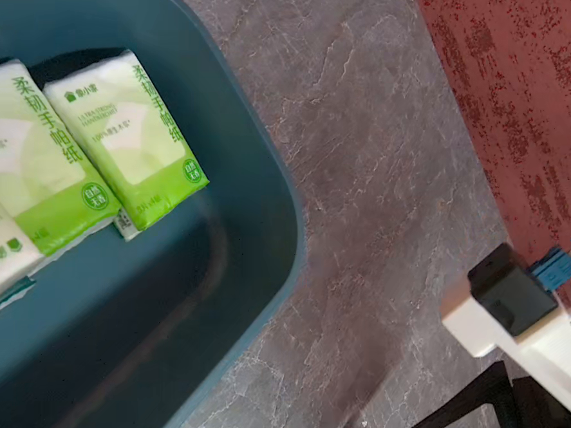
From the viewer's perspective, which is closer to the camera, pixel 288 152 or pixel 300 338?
pixel 300 338

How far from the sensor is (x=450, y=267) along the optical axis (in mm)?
467

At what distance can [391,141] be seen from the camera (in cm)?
44.9

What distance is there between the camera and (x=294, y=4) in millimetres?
396

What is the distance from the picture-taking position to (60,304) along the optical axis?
7.90 inches

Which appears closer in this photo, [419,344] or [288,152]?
[288,152]

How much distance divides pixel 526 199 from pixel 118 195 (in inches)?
23.40

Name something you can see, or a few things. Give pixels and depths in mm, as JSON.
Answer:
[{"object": "storage box", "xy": [197, 53], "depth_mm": 229}]

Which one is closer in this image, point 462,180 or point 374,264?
point 374,264

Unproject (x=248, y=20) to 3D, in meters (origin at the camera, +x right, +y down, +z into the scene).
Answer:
(-0.029, -0.136, 0.351)

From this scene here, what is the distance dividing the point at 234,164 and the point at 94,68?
3.21 inches

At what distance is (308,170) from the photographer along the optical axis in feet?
1.161

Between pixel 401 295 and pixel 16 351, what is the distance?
1.011 ft

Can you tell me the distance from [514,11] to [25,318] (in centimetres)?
61.0

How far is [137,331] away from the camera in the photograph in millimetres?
221

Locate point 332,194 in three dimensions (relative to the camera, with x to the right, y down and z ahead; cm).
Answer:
(3.8, -1.3, 36.5)

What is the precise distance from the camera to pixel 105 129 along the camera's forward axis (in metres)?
0.210

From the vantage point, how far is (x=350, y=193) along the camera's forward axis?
1.256ft
